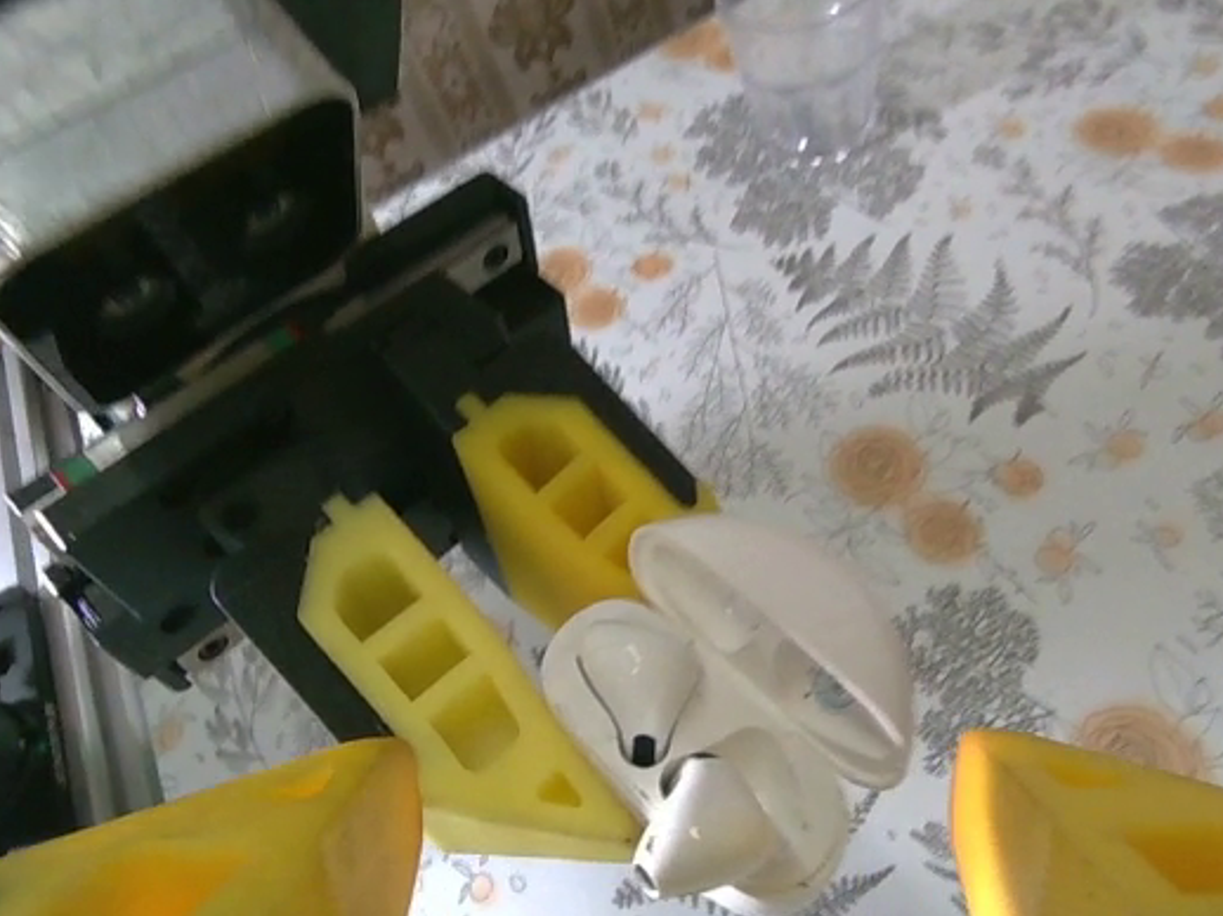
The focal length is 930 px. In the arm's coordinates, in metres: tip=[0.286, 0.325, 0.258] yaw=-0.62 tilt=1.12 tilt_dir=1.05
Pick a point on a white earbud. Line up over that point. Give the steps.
White earbud: at (638, 671)
Where the gripper would land: (729, 845)
Offset right in the image ≈ -0.010 m
Offset up in the image ≈ 0.021 m
Image right, in the arm's axes = (cos(yaw), sin(yaw)) = (cos(-0.62), sin(-0.62)) = (0.814, -0.581)
Image up, in the arm's axes = (-sin(yaw), cos(yaw)) = (0.581, 0.814)
Move = offset right · image right + offset up · image up = -0.010 · (0.814, -0.581) + 0.021 · (0.581, 0.814) = (0.004, 0.023) m
Target = tip + move = (0.286, 0.325) + (0.004, 0.023) = (0.290, 0.348) m
Length of the move = √(0.004² + 0.023²) = 0.023 m
Lined up before the move (within 0.02 m)? 0.023 ≥ 0.02, so no
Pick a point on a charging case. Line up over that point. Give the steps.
Charging case: at (801, 695)
Where the gripper would land: (729, 845)
Offset right in the image ≈ 0.011 m
Offset up in the image ≈ 0.018 m
Image right, in the arm's axes = (cos(yaw), sin(yaw)) = (cos(-0.62), sin(-0.62)) = (0.814, -0.581)
Image up, in the arm's axes = (-sin(yaw), cos(yaw)) = (0.581, 0.814)
Move = offset right · image right + offset up · image up = 0.011 · (0.814, -0.581) + 0.018 · (0.581, 0.814) = (0.019, 0.008) m
Target = tip + move = (0.286, 0.325) + (0.019, 0.008) = (0.305, 0.333) m
Length of the move = √(0.019² + 0.008²) = 0.021 m
Lined up before the move (within 0.02 m)? 0.021 ≥ 0.02, so no
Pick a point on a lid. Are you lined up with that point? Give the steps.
Lid: at (766, 600)
Where the gripper would land: (729, 845)
Offset right in the image ≈ 0.008 m
Offset up in the image ≈ 0.025 m
Image right, in the arm's axes = (cos(yaw), sin(yaw)) = (cos(-0.62), sin(-0.62)) = (0.814, -0.581)
Image up, in the arm's axes = (-sin(yaw), cos(yaw)) = (0.581, 0.814)
Move = offset right · image right + offset up · image up = 0.008 · (0.814, -0.581) + 0.025 · (0.581, 0.814) = (0.021, 0.016) m
Target = tip + move = (0.286, 0.325) + (0.021, 0.016) = (0.307, 0.341) m
Length of the move = √(0.021² + 0.016²) = 0.026 m
Lined up (within 0.02 m)? 0.026 ≥ 0.02, so no
